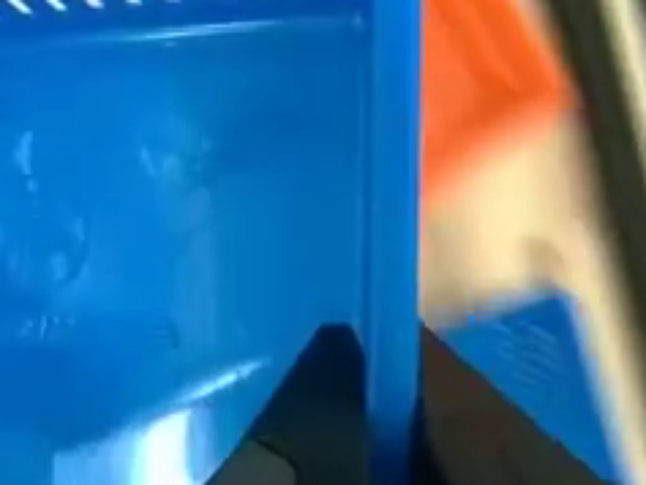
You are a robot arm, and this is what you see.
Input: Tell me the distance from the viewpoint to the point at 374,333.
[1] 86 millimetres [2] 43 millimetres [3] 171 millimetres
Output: [1]
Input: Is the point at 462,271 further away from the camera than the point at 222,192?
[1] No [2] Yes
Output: [2]
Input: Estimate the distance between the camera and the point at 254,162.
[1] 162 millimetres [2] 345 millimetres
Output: [1]
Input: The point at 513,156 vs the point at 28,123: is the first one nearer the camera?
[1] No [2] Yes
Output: [1]
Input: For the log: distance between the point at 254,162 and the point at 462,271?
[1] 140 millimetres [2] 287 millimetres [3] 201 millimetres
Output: [2]
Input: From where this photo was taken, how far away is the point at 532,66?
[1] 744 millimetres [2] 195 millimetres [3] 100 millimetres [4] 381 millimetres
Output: [4]
